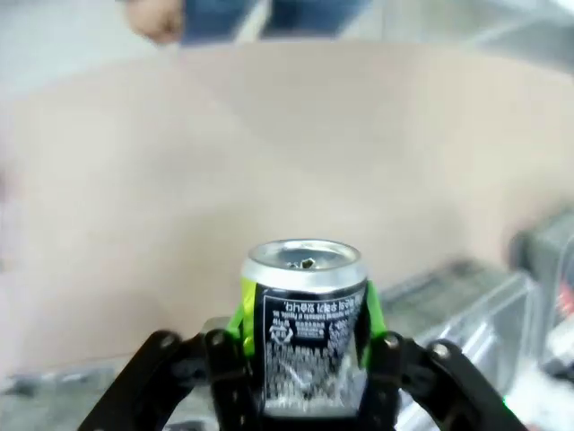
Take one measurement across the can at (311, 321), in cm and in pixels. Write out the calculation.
Real size: about 4.2 cm
Opposite edges: (243, 324), (355, 320)
Size in pixels = sqrt((355 - 243)^2 + (324 - 320)^2) = 112 px
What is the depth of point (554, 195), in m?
0.453
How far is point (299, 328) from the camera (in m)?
0.110
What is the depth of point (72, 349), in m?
0.281
